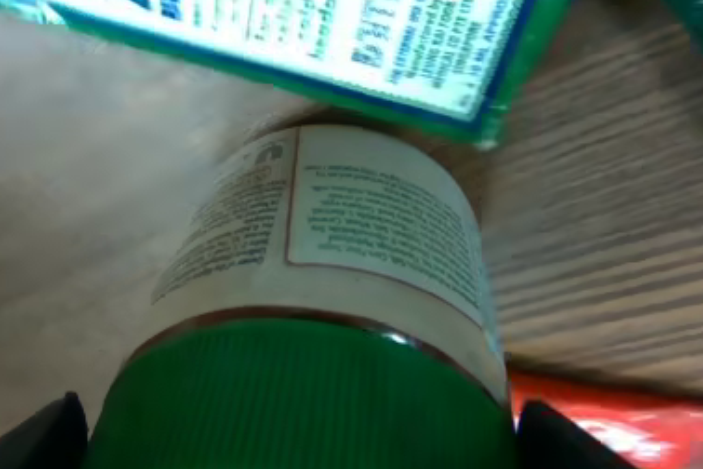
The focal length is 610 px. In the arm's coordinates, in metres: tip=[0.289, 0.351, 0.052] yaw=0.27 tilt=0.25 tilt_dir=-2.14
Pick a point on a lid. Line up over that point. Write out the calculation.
Lid: at (304, 432)
Where the gripper would land: (348, 207)
Gap right in the image ≈ 0.004 m
Gap up in the image ≈ 0.027 m (measured in the arm's xy plane; from this camera angle, the point appears below the landing spot)
Image right, in the arm's axes = (cos(yaw), sin(yaw)) = (cos(0.27), sin(0.27)) = (0.964, 0.267)
Image up, in the arm's axes = (-sin(yaw), cos(yaw)) = (-0.267, 0.964)
Move = gap right × image right + gap up × image up = 0.004 × (0.964, 0.267) + 0.027 × (-0.267, 0.964) = (-0.003, 0.027) m
New position = tip + move = (0.289, 0.351) + (-0.003, 0.027) = (0.286, 0.378) m
Distance to move = √((-0.003)² + 0.027²) = 0.027 m
Lined up before moving (within 0.02 m)? 0.027 ≥ 0.02, so no
